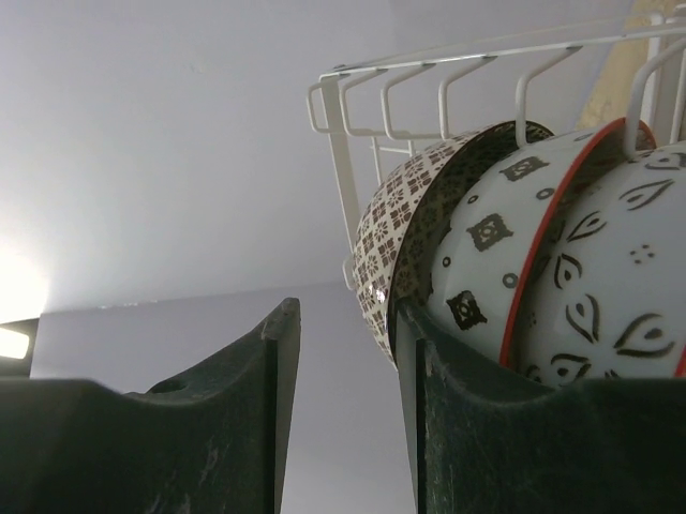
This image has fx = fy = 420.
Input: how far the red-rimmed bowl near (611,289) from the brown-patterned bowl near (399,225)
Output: Between the red-rimmed bowl near (611,289) and the brown-patterned bowl near (399,225), the distance is 2.6 in.
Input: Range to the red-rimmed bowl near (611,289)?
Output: Along the camera's viewing axis, the red-rimmed bowl near (611,289) is 3.4 in out.
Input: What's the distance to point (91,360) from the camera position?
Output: From the lens, point (91,360) is about 31.1 in away.
